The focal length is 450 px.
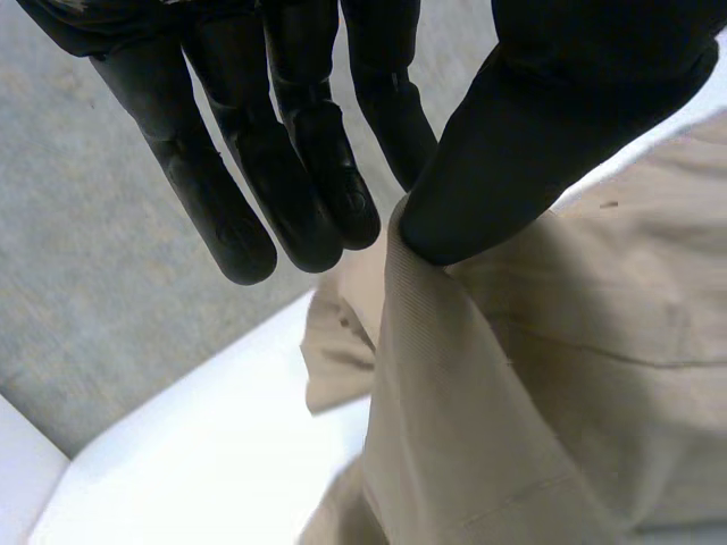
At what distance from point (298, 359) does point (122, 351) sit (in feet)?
1.023

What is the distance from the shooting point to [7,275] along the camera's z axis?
22.86 inches

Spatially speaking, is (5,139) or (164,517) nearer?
(164,517)

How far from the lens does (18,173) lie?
0.563m

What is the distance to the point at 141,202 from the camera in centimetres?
61.3

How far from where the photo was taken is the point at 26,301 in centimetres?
59.3

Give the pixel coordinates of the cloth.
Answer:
[476,386]

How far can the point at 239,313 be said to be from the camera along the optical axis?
0.680 m

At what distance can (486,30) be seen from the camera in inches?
28.31

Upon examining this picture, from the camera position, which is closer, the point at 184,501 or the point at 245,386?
the point at 184,501

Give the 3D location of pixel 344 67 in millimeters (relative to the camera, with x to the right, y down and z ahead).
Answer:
(-30, -311, 662)

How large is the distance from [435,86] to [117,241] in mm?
530

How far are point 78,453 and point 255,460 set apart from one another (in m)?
0.423

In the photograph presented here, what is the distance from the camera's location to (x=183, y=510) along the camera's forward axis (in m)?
0.362

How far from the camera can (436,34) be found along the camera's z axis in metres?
0.695

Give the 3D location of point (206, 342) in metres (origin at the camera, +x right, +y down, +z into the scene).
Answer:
(-0.240, 0.100, 0.674)

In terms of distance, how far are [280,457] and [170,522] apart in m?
0.105

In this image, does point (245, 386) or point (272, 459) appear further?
point (245, 386)
